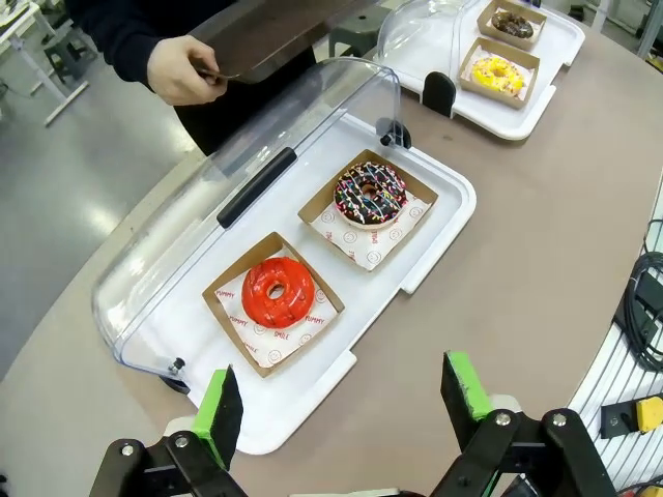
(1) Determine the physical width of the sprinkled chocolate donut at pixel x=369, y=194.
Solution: ~9.2 cm
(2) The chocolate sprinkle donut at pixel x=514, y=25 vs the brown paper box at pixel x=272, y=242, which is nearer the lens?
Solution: the brown paper box
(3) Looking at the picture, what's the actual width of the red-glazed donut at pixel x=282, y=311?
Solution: ~9.1 cm
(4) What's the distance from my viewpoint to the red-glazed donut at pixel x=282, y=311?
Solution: ~43.6 cm
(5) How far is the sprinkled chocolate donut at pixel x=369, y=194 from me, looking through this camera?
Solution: ~50.9 cm
